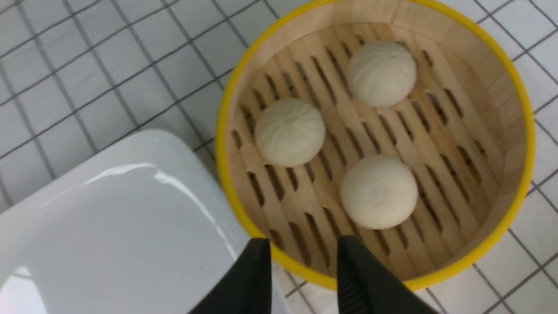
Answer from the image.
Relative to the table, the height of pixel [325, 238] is 33 millimetres.
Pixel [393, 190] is 63 millimetres above the table.
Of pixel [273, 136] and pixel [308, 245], pixel [273, 136] is higher.
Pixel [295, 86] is 34 millimetres above the table.
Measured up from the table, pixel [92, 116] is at 0 millimetres.
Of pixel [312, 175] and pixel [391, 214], pixel [312, 175] is lower.
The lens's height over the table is 321 millimetres.
